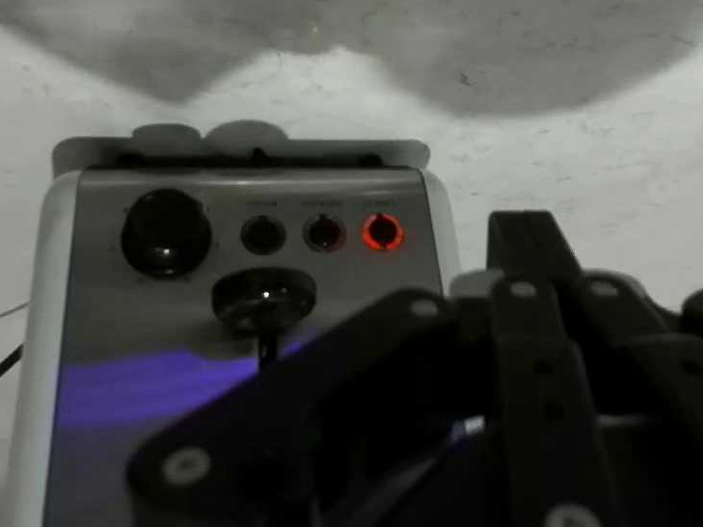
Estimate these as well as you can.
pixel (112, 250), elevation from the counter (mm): 55
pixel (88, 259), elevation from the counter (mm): 58
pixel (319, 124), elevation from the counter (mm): 0
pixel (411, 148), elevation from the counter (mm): 0
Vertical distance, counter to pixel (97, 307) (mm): 75
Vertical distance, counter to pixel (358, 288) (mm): 69
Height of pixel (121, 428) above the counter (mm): 113
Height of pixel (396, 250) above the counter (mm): 53
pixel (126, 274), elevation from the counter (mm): 63
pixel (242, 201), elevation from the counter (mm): 34
